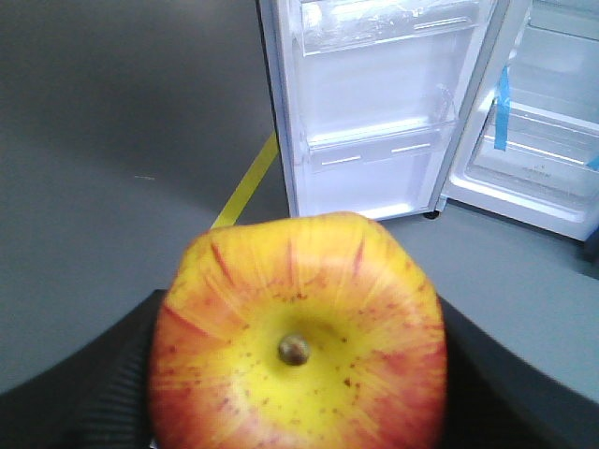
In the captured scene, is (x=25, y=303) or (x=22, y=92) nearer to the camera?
(x=25, y=303)

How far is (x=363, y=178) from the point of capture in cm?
104.5

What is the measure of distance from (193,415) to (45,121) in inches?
68.82

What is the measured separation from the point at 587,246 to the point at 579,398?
1263 millimetres

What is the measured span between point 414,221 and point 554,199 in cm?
34.5

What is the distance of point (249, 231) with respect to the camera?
0.104 meters

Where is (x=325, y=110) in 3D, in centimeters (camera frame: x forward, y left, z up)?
(84.3, -4.8, 18.1)

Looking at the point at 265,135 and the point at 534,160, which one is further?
the point at 265,135

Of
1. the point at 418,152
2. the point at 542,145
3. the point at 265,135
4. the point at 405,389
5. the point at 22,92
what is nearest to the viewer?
the point at 405,389

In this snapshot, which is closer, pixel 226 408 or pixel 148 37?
pixel 226 408

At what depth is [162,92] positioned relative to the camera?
162.6 centimetres

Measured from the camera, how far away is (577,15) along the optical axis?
1.177m

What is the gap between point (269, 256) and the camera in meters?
0.099

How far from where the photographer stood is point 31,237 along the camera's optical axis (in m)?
1.333

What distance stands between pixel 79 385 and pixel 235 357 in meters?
0.030

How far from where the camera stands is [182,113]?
1.559 metres

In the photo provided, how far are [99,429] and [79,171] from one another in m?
1.533

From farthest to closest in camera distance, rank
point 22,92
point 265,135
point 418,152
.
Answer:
point 22,92
point 265,135
point 418,152

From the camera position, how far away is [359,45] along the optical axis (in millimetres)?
653

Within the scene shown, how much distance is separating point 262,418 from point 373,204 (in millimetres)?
1081

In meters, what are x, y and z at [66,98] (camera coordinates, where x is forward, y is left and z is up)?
(1.637, 0.817, 0.392)

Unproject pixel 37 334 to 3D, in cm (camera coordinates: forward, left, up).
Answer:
(117.3, 65.8, -31.5)

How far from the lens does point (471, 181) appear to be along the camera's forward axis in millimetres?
1226
